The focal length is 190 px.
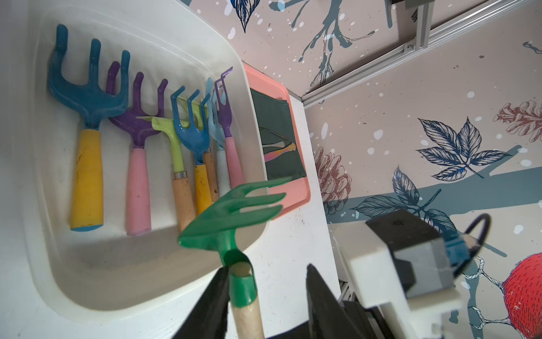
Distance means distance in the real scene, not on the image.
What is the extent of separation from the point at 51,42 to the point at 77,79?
4.2 centimetres

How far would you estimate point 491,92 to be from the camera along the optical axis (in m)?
0.532

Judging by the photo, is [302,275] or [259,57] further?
[259,57]

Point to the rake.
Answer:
(234, 205)

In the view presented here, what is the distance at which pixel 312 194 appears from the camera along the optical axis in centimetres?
68.3

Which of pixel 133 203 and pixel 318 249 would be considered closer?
pixel 133 203

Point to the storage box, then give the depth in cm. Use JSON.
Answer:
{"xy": [117, 264], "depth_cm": 22.0}

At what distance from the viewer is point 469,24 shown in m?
0.550

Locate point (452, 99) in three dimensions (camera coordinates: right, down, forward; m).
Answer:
(0.565, -0.190, 0.580)

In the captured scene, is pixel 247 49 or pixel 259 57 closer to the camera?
pixel 247 49

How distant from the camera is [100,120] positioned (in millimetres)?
227

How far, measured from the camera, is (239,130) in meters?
0.381

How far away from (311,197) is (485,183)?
1.598 feet

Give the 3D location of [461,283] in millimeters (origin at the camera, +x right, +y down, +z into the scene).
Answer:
(584, 333, 571)

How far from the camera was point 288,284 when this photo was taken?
0.464m

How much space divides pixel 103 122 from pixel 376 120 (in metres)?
0.774

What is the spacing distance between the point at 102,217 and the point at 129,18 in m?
0.259

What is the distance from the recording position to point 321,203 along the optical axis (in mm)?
721

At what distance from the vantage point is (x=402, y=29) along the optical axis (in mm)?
596
